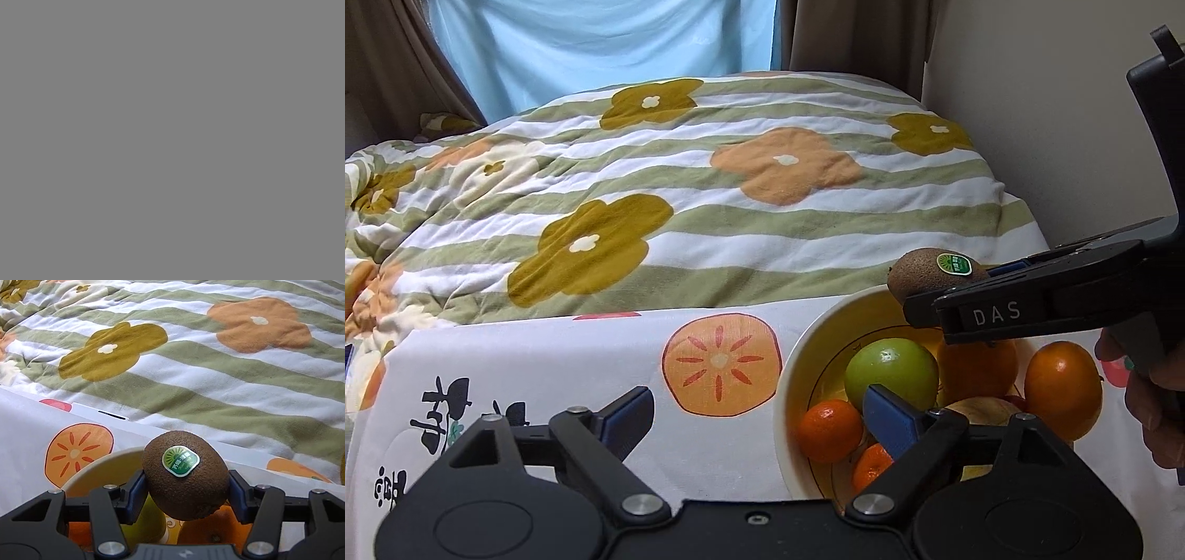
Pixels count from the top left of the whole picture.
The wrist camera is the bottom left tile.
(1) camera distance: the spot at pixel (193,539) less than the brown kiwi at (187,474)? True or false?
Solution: False.
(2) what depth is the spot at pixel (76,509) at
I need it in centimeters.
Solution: 8.9 cm from the camera.
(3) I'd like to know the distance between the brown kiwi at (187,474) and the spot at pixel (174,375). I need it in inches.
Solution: About 17.4 in apart.
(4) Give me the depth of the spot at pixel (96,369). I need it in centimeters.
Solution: Roughly 59.9 cm.
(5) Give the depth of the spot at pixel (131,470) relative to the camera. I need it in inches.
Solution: Around 8.4 in.
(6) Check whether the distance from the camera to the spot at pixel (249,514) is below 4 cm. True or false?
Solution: False.
